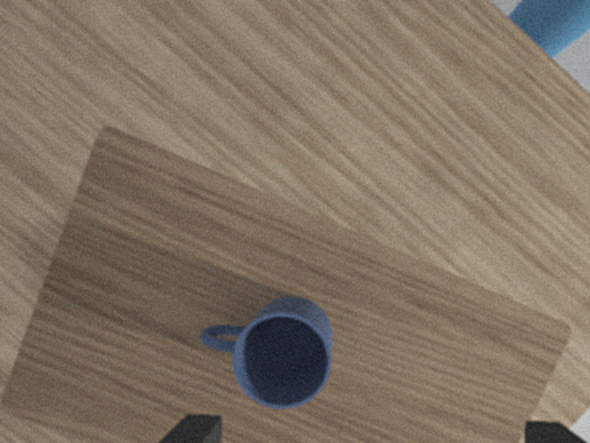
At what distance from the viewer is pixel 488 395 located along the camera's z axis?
464 mm

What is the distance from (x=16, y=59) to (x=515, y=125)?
0.469 metres

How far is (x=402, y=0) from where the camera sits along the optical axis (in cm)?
47.7

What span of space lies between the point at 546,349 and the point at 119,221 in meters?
0.439

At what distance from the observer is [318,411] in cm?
47.8

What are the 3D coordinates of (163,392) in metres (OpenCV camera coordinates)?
(-0.131, 0.173, 0.492)

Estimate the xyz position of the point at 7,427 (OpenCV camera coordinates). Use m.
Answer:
(-0.288, 0.210, 0.506)

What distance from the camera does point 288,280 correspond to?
48.3cm

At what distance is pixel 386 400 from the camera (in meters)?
0.473

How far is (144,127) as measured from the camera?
496mm

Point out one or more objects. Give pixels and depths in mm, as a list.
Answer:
- mug (279,352): 478 mm

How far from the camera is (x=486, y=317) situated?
0.465 meters

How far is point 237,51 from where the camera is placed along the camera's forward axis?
19.26 inches
